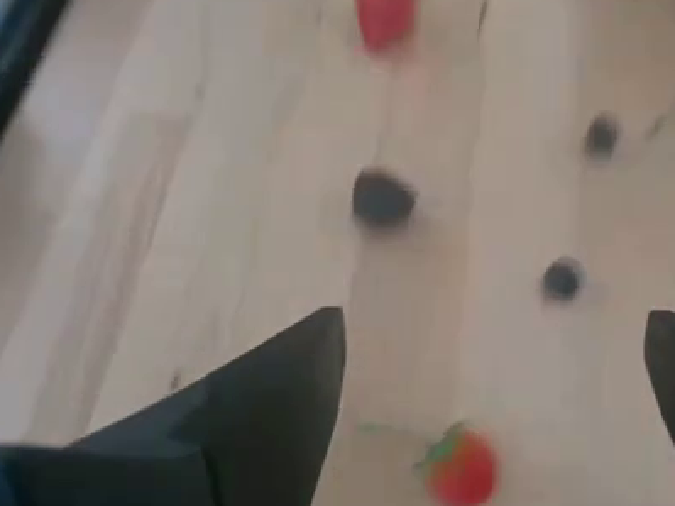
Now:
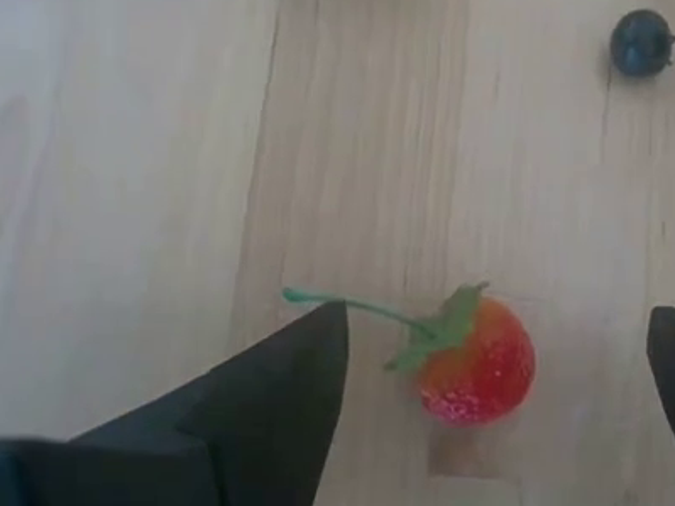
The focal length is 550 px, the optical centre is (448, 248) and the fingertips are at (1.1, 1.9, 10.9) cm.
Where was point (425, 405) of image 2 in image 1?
[432, 494]
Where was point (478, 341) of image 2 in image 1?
[463, 457]
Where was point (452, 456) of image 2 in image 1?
out of view
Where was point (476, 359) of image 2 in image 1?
[461, 468]
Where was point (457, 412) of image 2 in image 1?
[451, 499]
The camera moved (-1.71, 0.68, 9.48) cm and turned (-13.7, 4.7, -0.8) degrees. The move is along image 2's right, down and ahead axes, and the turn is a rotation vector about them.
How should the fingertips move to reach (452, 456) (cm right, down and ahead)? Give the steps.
Match in image 1: out of view, so can't triangulate
Depth by eye ≈ 11.6 cm
Right of the camera = (x - centre x) × depth / focal length = (452 - 448) × 11.6 / 550 = 0.1 cm
Down from the camera = (y - centre y) × depth / focal length = (456 - 248) × 11.6 / 550 = 4.4 cm
Offset = (right, down, depth) - fingertips = (0.1, 4.4, 11.6) - (1.1, 1.9, 10.9) = (-1.0, 2.5, 0.7) cm
Between the fingers? no
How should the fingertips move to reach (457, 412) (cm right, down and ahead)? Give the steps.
Match in image 1: (451, 499)
Lens distortion: small
Corrected for the turn = (451, 499) rotated by (13.7, -4.7, 0.8) degrees = (405, 353)
Shift in y = 353 - 412 = -59 px
Pixels from centre = 353 - 248 = 105 px
Depth = (focal length × move down - pixels from centre × move ahead) / shift = (550 × 0.68 - 105 × 9.48) / (-59) = (374 - 995.4) / (-59) = -621.4 / (-59) = 10.5 cm
Right of the camera = (x - centre x) × depth / focal length = (457 - 448) × 10.5 / 550 = 0.2 cm
Down from the camera = (y - centre y) × depth / focal length = (412 - 248) × 10.5 / 550 = 3.1 cm
Offset = (right, down, depth) - fingertips = (0.2, 3.1, 10.5) - (1.1, 1.9, 10.9) = (-0.9, 1.2, -0.4) cm
Between the fingers? maybe
